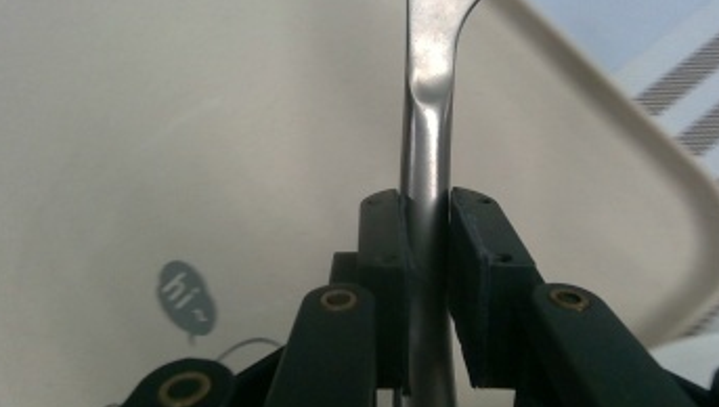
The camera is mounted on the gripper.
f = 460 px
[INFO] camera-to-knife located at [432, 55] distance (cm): 11
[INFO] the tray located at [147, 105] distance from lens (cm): 20
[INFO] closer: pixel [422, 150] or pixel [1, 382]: pixel [422, 150]
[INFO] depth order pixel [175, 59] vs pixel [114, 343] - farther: pixel [175, 59]
